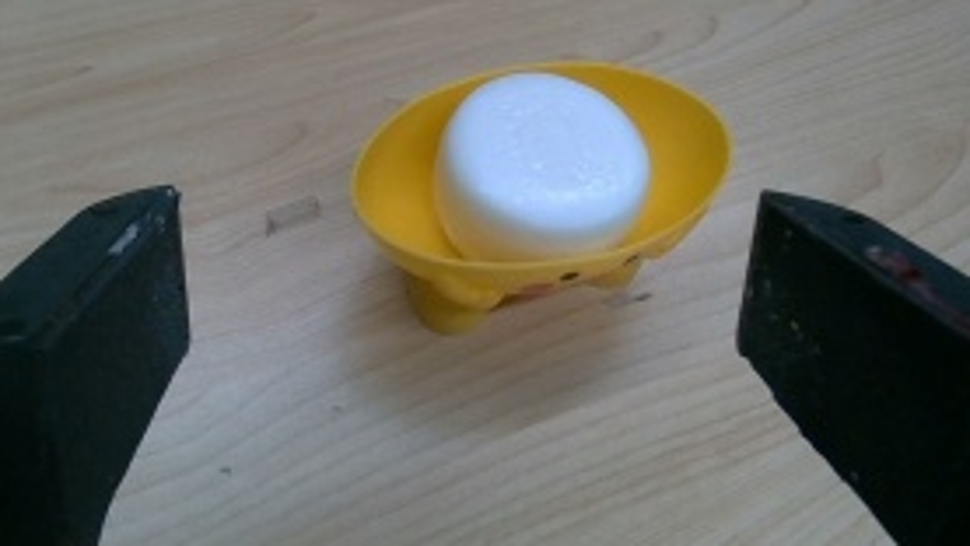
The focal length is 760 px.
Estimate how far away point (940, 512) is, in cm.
6.8
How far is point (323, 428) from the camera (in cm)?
23.8
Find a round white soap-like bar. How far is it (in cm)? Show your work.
Pixel: (544, 155)
Edge pixels: (435, 168), (649, 168)
Apparent size = 649 - 435 = 214 px
Physical size ≈ 6.4 cm
Distance from the camera = focal length × physical size / apparent size = 760 × 6.4 / 214 = 22.7 cm
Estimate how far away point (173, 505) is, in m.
0.221
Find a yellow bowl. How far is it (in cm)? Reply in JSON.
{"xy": [456, 285], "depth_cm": 22.1}
